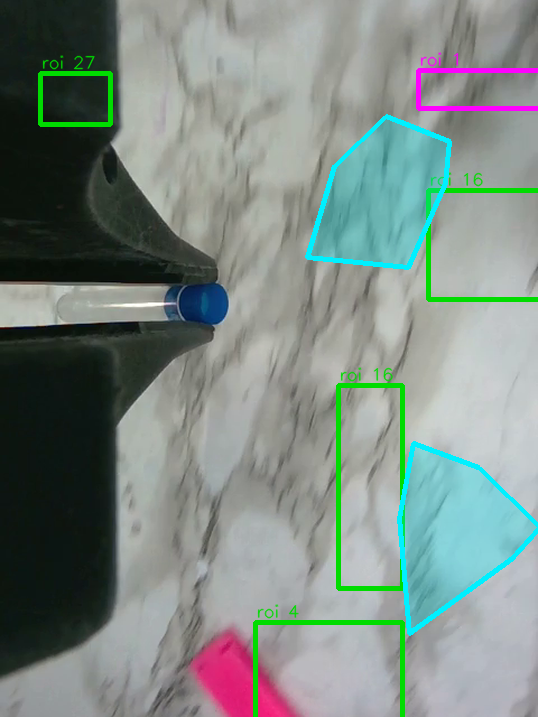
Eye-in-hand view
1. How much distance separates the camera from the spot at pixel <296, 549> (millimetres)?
Approximately 220 millimeters
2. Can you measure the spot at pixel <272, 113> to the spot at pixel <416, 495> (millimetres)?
Approximately 178 millimeters
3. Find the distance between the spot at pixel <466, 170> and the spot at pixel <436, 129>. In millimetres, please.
Approximately 22 millimeters
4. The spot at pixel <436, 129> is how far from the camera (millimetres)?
Approximately 195 millimeters
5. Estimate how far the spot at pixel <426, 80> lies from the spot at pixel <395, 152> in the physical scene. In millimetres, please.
Approximately 33 millimeters
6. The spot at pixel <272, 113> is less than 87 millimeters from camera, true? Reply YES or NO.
NO
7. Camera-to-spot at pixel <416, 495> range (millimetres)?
Approximately 205 millimeters
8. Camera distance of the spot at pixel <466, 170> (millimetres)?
Approximately 193 millimeters
